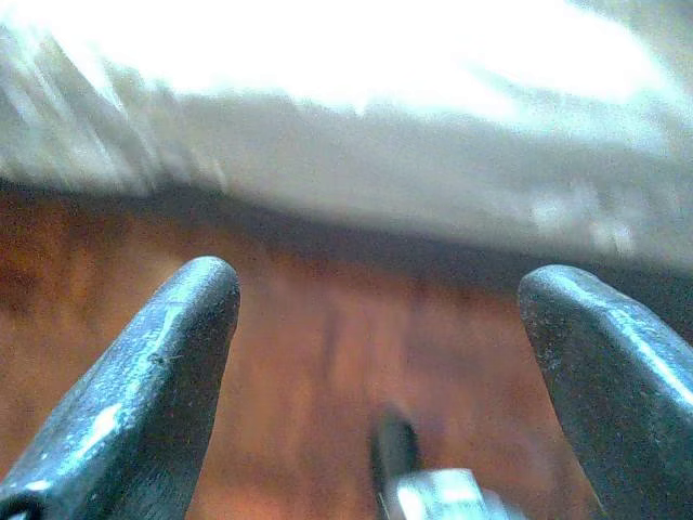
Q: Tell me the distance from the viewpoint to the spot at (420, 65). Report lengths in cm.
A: About 33.5 centimeters from the camera.
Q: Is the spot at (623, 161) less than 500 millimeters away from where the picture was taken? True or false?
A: true
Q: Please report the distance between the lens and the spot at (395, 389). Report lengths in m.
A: The camera is 0.698 meters from the spot at (395, 389).
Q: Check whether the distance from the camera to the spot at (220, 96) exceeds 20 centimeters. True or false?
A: true
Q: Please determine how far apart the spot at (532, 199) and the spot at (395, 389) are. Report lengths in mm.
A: Best guess: 400 millimeters.
